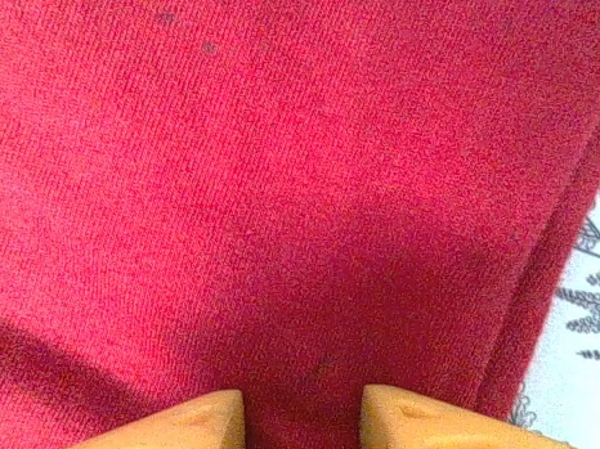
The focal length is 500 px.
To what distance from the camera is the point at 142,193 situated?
3.48 inches

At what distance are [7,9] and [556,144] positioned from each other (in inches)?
3.88

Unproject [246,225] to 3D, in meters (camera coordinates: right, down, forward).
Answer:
(-0.009, 0.000, 0.087)

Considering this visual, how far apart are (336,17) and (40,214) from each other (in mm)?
63

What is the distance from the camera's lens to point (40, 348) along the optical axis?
91 mm

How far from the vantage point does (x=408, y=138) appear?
8.5 cm

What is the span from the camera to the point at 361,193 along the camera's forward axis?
86 mm

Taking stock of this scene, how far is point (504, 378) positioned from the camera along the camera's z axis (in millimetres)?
91

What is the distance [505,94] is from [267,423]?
0.071 m

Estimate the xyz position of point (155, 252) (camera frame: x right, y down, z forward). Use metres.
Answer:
(-0.026, 0.005, 0.089)

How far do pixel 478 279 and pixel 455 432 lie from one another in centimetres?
2.6

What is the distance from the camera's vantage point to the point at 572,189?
0.284ft

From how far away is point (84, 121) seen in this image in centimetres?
8.9

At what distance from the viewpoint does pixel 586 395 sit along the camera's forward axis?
92mm

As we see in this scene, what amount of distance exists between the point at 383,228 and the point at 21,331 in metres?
0.068

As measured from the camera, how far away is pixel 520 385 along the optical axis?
0.092 metres

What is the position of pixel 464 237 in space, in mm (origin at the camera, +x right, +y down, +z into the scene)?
(28, 2, 85)
